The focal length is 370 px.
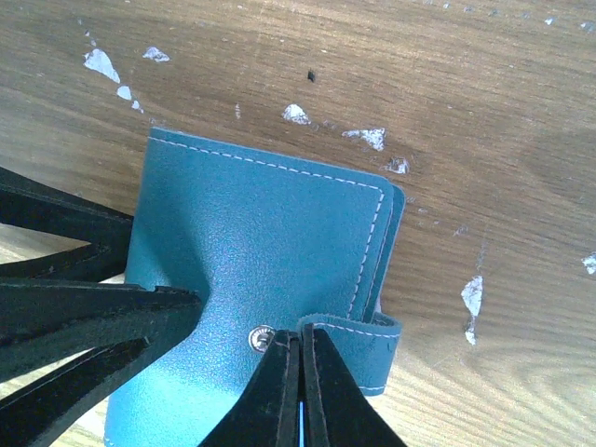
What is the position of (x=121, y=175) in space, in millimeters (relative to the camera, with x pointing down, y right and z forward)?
(-17, -60, 123)

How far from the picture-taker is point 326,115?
11.3cm

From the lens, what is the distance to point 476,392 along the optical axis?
0.120 metres

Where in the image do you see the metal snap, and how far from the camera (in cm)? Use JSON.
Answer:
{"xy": [262, 336], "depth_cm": 10.3}

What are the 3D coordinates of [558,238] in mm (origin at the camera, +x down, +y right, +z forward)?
(4, 80, 111)

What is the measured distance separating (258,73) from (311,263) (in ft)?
0.204

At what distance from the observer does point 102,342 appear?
77mm

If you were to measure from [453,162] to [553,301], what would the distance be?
0.179 feet

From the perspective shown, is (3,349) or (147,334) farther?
(147,334)

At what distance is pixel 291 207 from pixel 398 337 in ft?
0.151

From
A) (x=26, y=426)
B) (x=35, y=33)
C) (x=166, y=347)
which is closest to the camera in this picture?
(x=26, y=426)

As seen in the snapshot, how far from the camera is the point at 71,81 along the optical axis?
0.395 feet

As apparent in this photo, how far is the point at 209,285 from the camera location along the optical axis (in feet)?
0.337

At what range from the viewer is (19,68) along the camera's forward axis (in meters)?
0.122

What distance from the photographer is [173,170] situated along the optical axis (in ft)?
0.330

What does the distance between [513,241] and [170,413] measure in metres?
0.119

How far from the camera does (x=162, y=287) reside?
0.099 meters

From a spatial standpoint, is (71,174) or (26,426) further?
(71,174)
